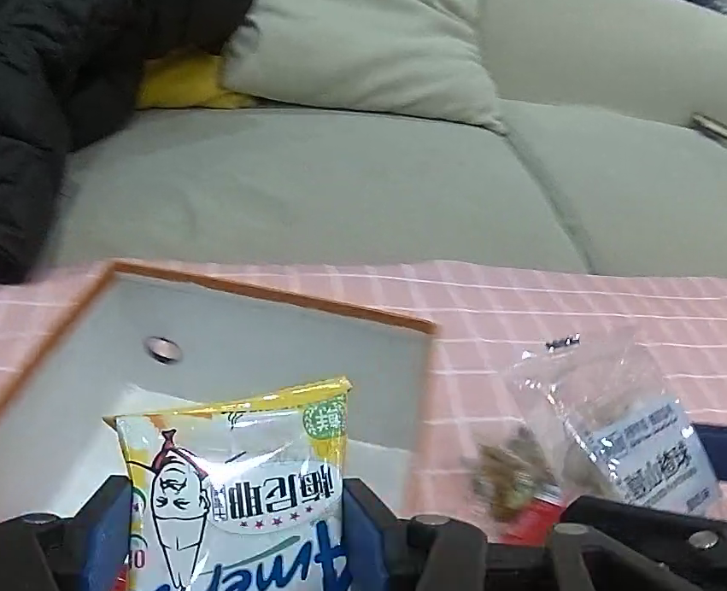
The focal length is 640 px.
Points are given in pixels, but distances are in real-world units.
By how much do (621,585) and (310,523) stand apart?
0.235 feet

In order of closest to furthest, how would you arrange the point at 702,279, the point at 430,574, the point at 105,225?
the point at 430,574 < the point at 105,225 < the point at 702,279

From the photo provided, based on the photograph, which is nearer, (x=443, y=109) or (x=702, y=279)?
(x=702, y=279)

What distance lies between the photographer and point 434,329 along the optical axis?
362 mm

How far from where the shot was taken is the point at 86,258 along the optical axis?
57.1 cm

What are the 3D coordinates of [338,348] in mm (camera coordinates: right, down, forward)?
(-15, 32, 381)

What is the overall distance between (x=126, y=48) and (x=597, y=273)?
0.61 metres

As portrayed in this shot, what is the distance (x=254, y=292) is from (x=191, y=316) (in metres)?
0.05

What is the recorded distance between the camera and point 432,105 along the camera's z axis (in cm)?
90.7

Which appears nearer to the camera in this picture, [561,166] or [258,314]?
[258,314]

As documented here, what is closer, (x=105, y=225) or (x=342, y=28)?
(x=105, y=225)

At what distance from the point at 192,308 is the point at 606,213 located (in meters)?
0.59

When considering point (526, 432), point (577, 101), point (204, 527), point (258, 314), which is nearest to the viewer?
point (204, 527)

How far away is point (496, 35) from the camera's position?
1.10 m

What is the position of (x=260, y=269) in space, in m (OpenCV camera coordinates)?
(-0.095, -0.024, 0.584)

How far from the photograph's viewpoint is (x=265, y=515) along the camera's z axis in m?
0.13

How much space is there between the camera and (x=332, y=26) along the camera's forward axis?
0.86 m

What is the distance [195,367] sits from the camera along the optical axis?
16.24 inches

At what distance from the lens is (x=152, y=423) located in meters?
0.14

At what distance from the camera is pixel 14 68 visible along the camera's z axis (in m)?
0.53

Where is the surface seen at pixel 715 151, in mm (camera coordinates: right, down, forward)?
(681, -278, 1063)

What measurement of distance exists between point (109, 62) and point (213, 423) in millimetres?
706

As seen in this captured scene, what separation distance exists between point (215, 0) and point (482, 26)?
1.834 feet
